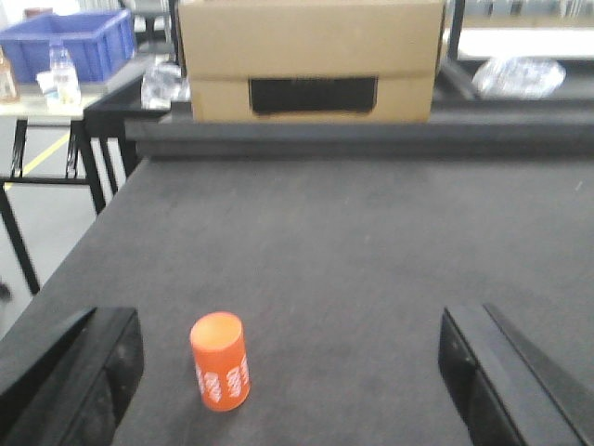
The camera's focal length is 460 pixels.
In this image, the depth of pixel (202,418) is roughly 42 centimeters.
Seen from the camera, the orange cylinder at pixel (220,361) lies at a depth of 39 centimeters.
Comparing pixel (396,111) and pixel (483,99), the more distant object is pixel (483,99).
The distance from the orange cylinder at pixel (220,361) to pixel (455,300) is 30 centimeters.
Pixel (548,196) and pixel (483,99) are 41 centimeters apart.
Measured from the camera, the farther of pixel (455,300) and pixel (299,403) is pixel (455,300).
